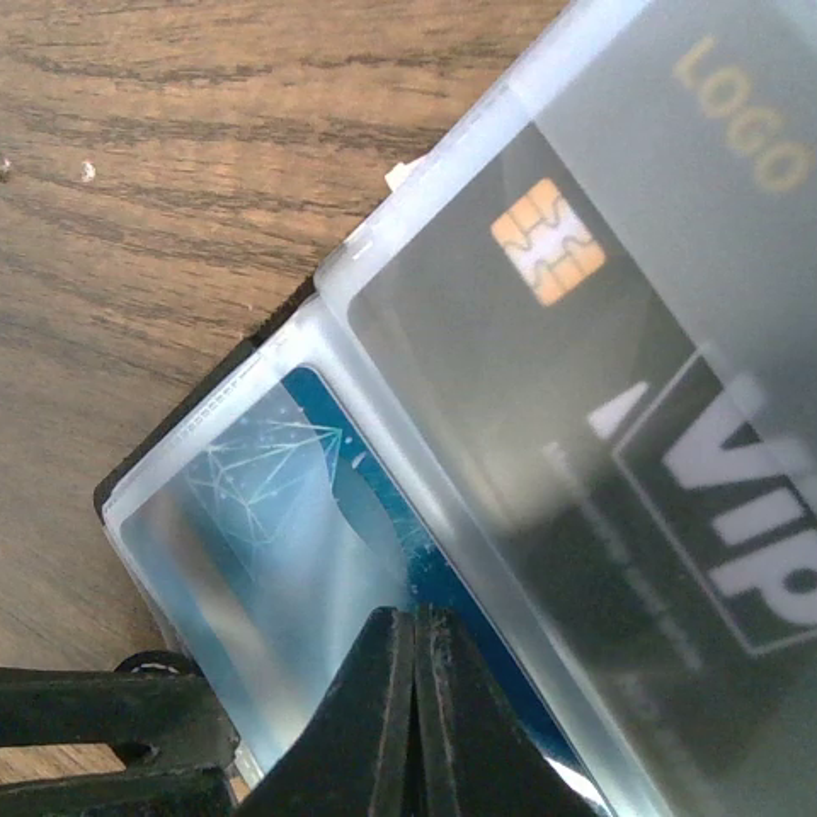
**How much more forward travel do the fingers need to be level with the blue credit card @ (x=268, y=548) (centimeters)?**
1.3 cm

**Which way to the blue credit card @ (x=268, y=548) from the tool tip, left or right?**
left

